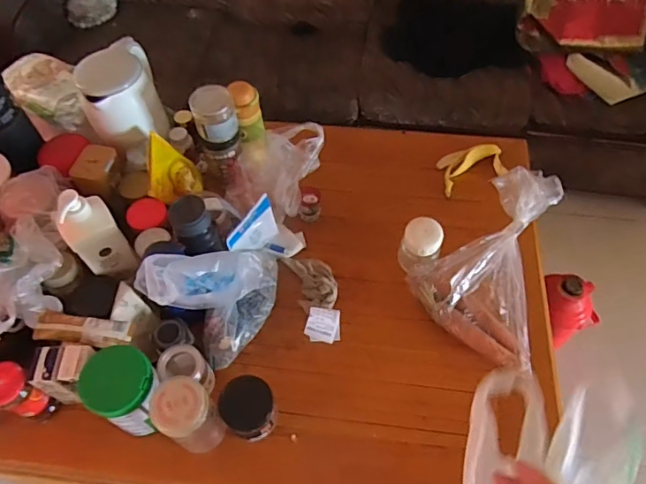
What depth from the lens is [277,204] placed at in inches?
39.91

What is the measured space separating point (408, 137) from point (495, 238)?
35.3 centimetres

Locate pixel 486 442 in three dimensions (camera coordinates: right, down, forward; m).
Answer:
(0.144, 0.177, 0.442)

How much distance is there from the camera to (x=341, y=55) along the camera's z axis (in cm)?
168.6

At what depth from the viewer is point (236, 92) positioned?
100.0cm

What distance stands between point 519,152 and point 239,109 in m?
0.636

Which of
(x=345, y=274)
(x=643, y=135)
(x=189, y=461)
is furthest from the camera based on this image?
(x=643, y=135)

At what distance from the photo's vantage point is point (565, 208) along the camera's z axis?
1745 millimetres

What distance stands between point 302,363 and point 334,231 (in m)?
0.319

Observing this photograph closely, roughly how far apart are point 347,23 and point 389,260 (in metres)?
1.070

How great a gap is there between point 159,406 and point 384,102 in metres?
1.115

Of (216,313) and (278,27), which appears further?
(278,27)

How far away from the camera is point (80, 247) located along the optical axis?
827mm

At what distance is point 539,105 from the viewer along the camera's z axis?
1.527 metres

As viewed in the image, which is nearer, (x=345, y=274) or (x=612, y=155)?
(x=345, y=274)

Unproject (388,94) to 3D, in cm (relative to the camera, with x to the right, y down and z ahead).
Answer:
(19.9, -44.8, 152.6)

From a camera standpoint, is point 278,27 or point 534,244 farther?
point 278,27

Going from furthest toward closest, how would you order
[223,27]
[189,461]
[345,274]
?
[223,27]
[345,274]
[189,461]

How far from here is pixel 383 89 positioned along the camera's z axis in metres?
1.535

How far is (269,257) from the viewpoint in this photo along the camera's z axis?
0.981m

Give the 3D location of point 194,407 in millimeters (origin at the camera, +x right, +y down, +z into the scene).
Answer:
(-182, 236, 716)

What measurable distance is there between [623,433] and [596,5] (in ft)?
3.969

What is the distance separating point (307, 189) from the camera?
103.5 cm
